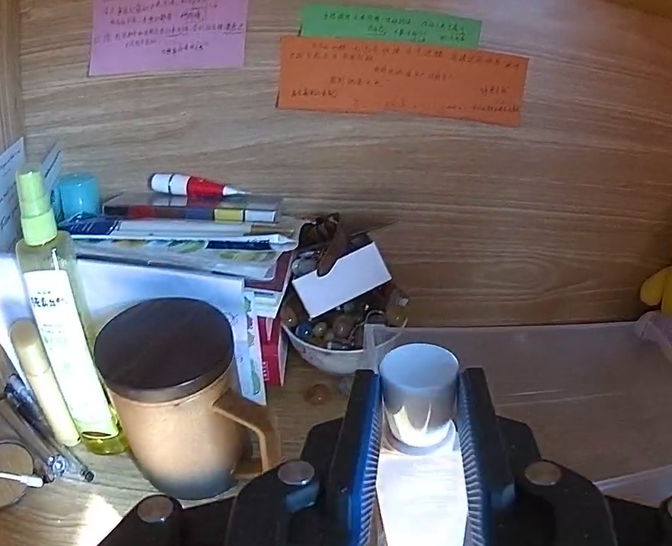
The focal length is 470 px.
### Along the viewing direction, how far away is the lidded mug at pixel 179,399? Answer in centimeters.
24

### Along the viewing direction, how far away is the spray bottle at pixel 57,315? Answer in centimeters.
26

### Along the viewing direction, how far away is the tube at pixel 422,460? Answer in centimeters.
12

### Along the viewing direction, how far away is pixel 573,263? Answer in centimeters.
44

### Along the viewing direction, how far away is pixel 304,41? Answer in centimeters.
34

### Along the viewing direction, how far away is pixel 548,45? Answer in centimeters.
33

